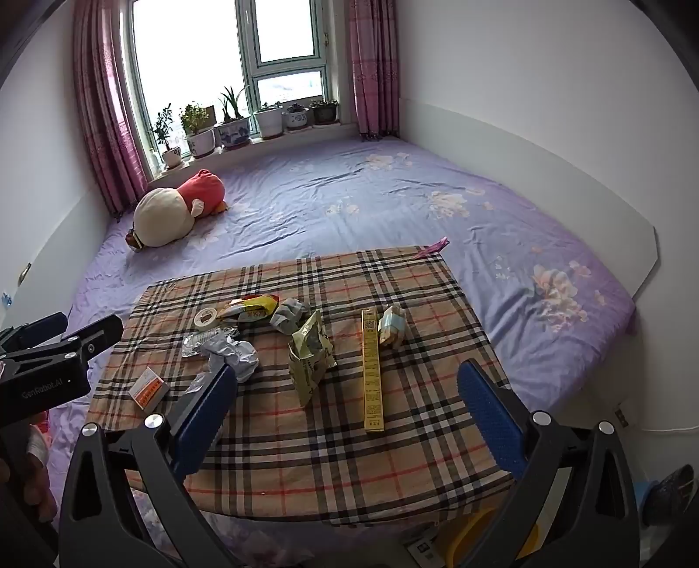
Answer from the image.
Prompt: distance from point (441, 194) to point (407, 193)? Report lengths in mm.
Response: About 156 millimetres.

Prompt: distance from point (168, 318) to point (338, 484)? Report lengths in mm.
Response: About 358 millimetres.

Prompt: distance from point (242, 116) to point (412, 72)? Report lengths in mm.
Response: About 1148 millimetres.

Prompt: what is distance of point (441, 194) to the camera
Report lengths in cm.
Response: About 112.3 centimetres.

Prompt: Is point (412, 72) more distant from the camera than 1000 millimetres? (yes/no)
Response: Yes.

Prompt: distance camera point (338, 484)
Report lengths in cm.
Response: About 19.2 centimetres.

